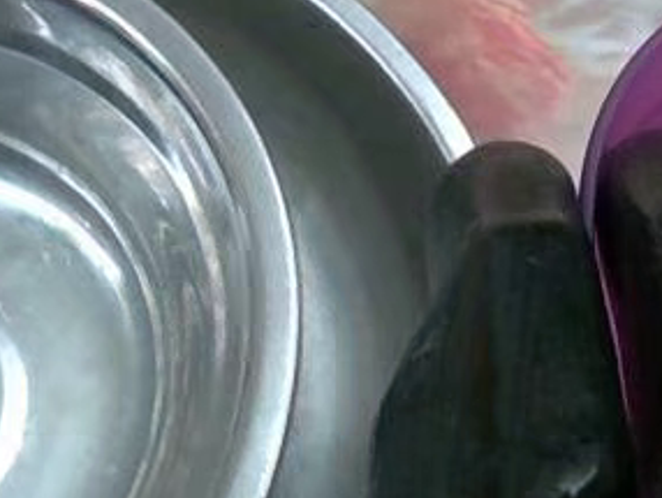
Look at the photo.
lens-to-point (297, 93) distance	0.188 m
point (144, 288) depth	0.172 m
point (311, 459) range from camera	0.172 m
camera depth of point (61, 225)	0.180 m
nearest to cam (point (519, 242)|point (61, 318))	point (519, 242)
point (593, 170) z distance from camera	0.095 m
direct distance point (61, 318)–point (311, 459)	0.051 m
